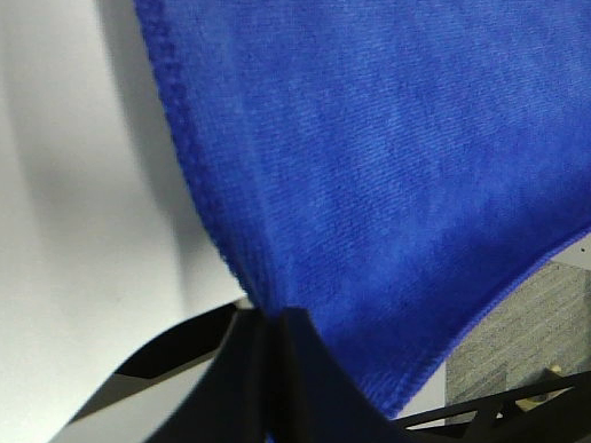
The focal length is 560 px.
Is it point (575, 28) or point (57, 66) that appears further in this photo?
point (575, 28)

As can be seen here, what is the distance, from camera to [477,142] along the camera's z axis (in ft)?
0.727

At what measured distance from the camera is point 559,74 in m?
0.256

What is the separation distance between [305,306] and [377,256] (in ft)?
0.118

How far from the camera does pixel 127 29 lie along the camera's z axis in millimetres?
138

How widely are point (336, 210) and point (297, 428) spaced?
0.101 meters

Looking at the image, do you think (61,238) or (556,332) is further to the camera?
(556,332)

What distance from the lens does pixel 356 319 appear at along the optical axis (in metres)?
0.181

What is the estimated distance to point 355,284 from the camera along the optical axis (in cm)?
18.1

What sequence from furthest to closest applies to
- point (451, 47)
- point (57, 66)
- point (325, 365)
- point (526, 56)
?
point (526, 56) → point (451, 47) → point (57, 66) → point (325, 365)

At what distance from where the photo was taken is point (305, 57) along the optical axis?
162 millimetres

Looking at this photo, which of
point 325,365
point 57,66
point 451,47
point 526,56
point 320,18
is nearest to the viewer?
point 325,365

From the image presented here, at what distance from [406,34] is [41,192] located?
0.410 feet

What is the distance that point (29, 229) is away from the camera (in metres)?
0.134

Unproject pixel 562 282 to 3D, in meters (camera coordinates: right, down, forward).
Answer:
(0.814, 0.184, 1.791)

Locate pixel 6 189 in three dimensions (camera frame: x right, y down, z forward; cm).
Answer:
(-6.7, -0.7, 12.9)

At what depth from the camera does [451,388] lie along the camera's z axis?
4.976 feet

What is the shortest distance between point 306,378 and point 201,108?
0.258 ft

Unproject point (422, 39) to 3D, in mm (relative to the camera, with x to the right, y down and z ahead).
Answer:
(43, -62, 194)

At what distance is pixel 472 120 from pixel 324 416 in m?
0.166

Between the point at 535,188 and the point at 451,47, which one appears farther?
the point at 535,188

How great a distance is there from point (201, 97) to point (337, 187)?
0.052m

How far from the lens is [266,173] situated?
0.505ft
